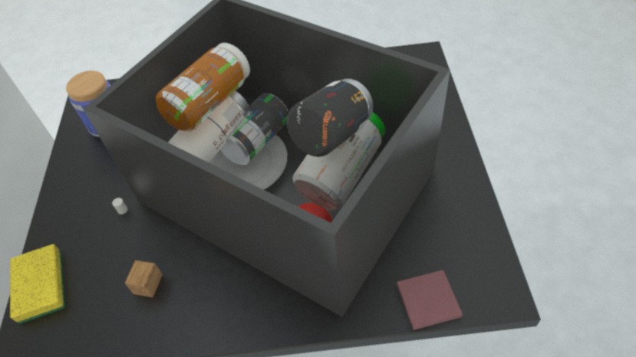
### What's the depth of the can located at x=256, y=129 in this frame?
About 0.867 m

### How far does the camera sit from the block located at x=143, y=278?
About 0.764 m

### Could you estimate how far the jar located at x=339, y=167 is from the camera?
About 0.733 m

### Which is closer to where the photo was taken from, point x=277, y=8 or point x=601, y=102?
Point x=601, y=102

### Depth estimate for point x=257, y=59, please.
About 0.920 m

### does point x=365, y=10 sit closer to the lens than point x=308, y=233 does
Write 1 for yes and 0 for no.
0

### For this image, is point x=323, y=305 less than 0.3 m away from the camera? Write 1 for yes and 0 for no.
0

### From where this photo was taken, how far away is point x=416, y=306?
About 0.737 m

